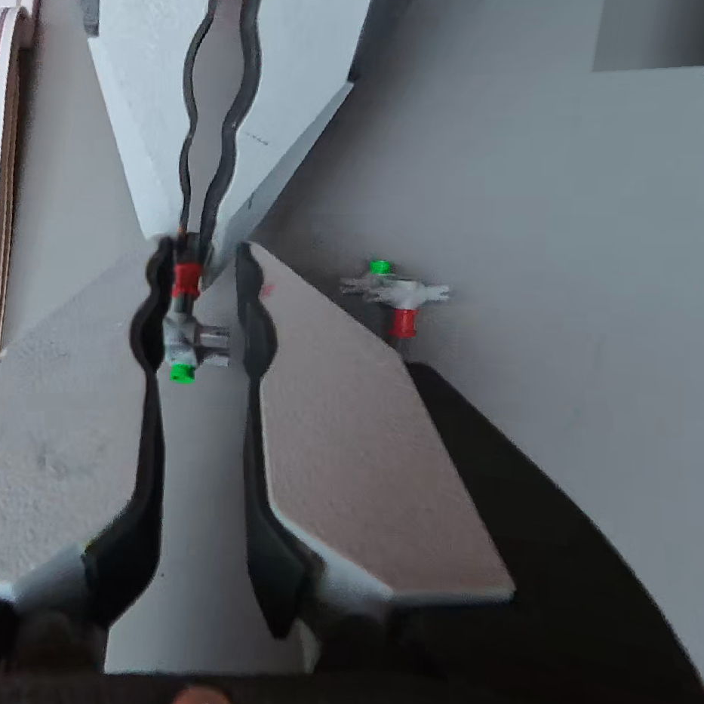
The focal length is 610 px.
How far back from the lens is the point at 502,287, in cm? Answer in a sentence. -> Relative to the camera, the point at 502,287 sits at a depth of 20.3 centimetres.
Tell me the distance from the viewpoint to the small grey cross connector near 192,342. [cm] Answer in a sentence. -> The small grey cross connector near 192,342 has a depth from the camera of 14.2 centimetres.
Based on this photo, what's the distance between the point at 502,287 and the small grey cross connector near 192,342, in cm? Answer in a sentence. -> Going straight from the point at 502,287 to the small grey cross connector near 192,342 covers 10.4 centimetres.
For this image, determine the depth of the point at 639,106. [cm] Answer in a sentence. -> The camera's distance to the point at 639,106 comes out to 23.7 centimetres.
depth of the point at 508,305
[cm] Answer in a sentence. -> The camera's distance to the point at 508,305 comes out to 20.1 centimetres.
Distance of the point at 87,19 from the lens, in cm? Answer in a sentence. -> The picture puts the point at 87,19 at a depth of 11.7 centimetres.
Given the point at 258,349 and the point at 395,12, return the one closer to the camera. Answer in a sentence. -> Comparing the point at 258,349 and the point at 395,12, the smaller distance from the camera belongs to the point at 258,349.
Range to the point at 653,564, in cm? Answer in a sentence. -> The point at 653,564 lies at roughly 17.9 centimetres from the camera.
